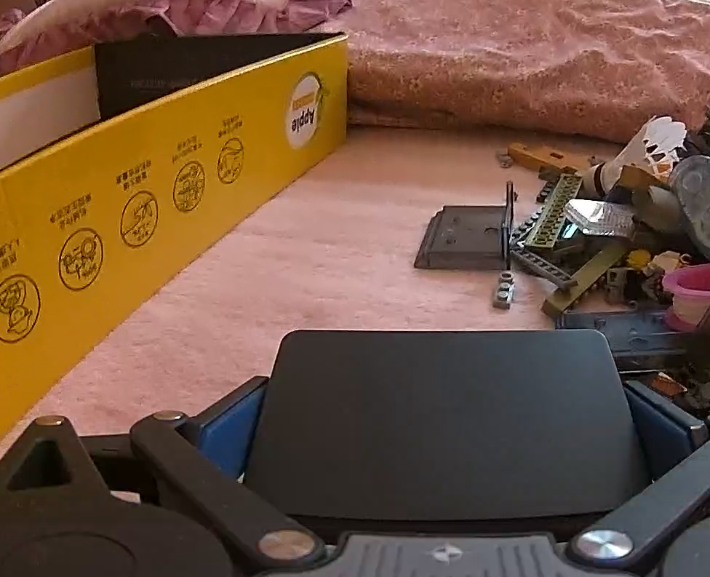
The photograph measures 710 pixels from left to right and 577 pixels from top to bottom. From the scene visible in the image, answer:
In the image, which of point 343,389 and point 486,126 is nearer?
point 343,389

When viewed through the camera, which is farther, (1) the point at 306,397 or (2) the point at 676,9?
(2) the point at 676,9

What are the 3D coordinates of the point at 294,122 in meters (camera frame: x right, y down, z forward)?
(-0.045, -0.116, 0.371)

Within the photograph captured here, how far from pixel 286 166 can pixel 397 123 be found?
0.134 meters

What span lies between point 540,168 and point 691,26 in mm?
260

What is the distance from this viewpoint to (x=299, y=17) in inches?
19.07

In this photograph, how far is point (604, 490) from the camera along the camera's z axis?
0.322 feet

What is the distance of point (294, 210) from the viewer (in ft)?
1.150

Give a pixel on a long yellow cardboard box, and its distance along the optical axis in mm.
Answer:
(79, 216), 208 mm

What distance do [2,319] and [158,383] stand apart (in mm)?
71

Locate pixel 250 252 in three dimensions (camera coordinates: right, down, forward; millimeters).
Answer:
(-60, -20, 304)

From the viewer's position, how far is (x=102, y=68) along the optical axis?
527 mm

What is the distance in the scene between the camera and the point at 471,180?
0.368 metres

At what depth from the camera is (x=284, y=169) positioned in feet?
1.229

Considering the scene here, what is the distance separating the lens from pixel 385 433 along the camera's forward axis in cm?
11.9

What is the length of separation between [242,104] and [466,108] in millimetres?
208

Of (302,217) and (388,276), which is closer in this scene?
(388,276)

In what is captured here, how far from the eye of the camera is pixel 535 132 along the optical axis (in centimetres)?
43.8

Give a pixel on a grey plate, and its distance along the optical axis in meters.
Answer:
(465, 238), 0.291 meters
